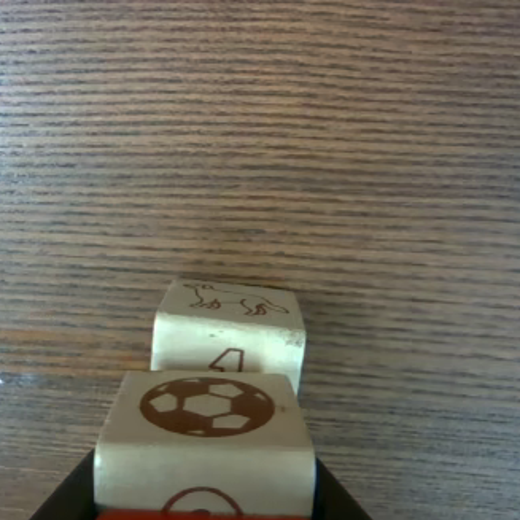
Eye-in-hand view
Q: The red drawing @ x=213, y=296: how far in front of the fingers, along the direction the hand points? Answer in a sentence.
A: The approach depth from the fingertips to the red drawing @ x=213, y=296 is about 0.032 metres.
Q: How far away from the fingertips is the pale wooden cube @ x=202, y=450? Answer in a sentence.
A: From the end effector fingertips to the pale wooden cube @ x=202, y=450 it is 0.025 metres.
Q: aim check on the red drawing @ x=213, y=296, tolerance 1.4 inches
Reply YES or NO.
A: YES
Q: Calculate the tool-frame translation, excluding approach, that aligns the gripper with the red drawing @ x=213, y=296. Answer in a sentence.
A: The in-plane displacement from the gripper axis to the red drawing @ x=213, y=296 amounts to 0.002 metres to the right and 0.021 metres up.
